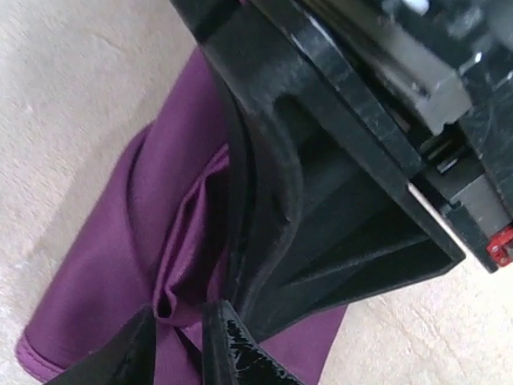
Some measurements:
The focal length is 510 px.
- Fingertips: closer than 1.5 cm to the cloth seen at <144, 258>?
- No.
